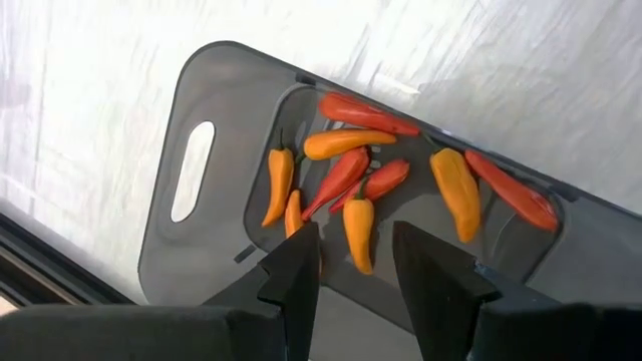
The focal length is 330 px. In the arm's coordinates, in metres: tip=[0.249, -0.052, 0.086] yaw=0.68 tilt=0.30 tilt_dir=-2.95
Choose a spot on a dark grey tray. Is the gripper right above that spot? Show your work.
Dark grey tray: at (201, 110)
Where the gripper would land: (378, 189)
Error right in the picture ≈ -0.122 m
Error up in the picture ≈ 0.045 m
Picture right, in the arm's axes = (cos(yaw), sin(yaw)) = (cos(0.68), sin(0.68)) = (0.778, 0.629)
Picture up, in the arm's axes = (-sin(yaw), cos(yaw)) = (-0.629, 0.778)
Move = error right · picture right + error up · picture up = -0.122 · (0.778, 0.629) + 0.045 · (-0.629, 0.778) = (-0.123, -0.042) m
Goal = tip + move = (0.249, -0.052) + (-0.123, -0.042) = (0.126, -0.094) m
Length of the move = √((-0.123)² + (-0.042)²) = 0.130 m
Lined up (within 0.02 m)? 0.130 ≥ 0.02, so no
